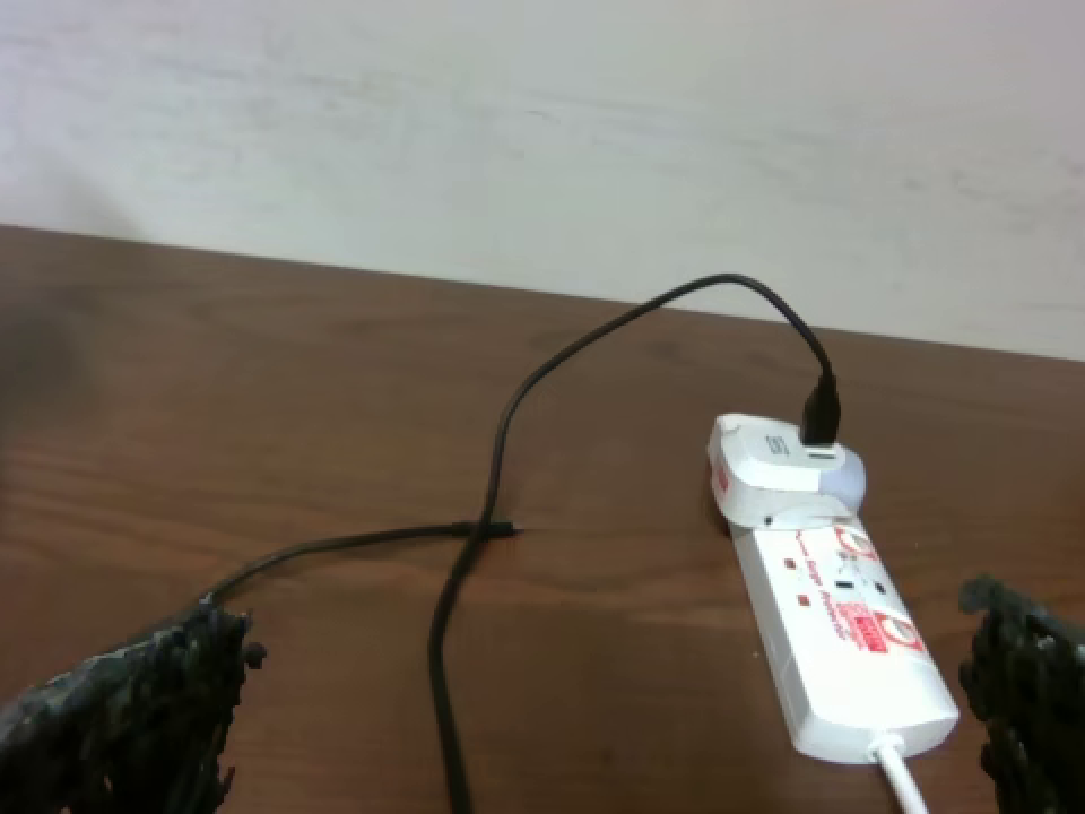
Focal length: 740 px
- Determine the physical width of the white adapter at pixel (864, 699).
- about 62 millimetres
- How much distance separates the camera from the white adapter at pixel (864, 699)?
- about 265 millimetres
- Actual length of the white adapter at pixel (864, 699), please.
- about 158 millimetres
